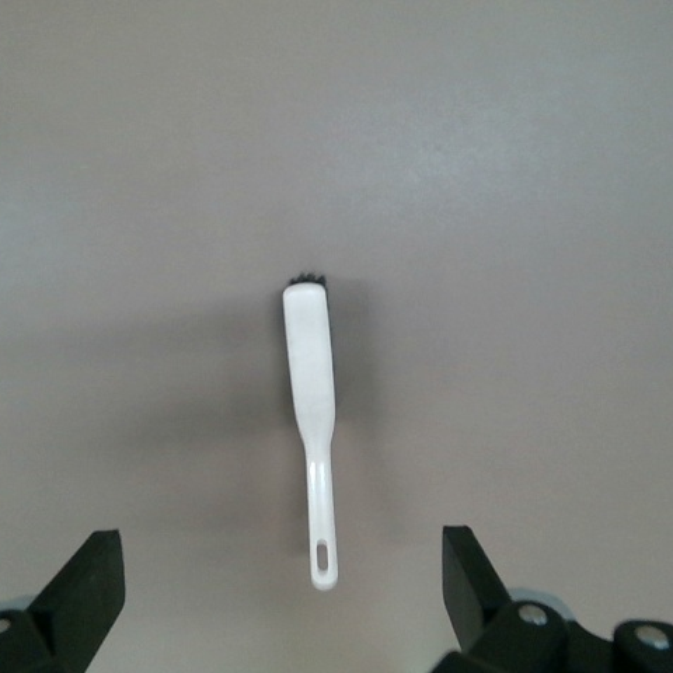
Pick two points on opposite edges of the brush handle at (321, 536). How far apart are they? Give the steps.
True size ≈ 11.6 cm
Edge pixels: (319, 460), (324, 589)
Size in pixels = sqrt((324 - 319)^2 + (589 - 460)^2) = 129 px
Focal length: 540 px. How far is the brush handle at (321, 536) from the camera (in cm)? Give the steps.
Depth = focal length * true size / size in pixels = 540 * 11.6 / 129 = 48.6 cm
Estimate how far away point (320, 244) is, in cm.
51.5
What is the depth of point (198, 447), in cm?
57.2
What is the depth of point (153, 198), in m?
0.518
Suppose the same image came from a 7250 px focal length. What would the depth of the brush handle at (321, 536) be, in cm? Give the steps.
Depth = focal length * true size / size in pixels = 7250 * 11.6 / 129 = 651.9 cm
